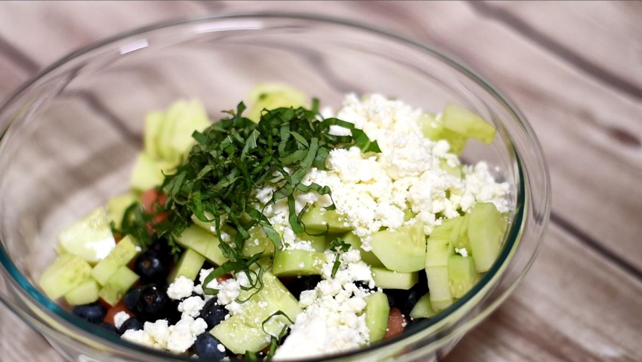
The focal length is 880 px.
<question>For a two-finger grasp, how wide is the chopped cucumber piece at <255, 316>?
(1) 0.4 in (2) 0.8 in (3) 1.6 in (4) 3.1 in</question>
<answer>2</answer>
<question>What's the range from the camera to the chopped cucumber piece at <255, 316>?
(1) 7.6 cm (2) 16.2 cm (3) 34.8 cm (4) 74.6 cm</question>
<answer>3</answer>
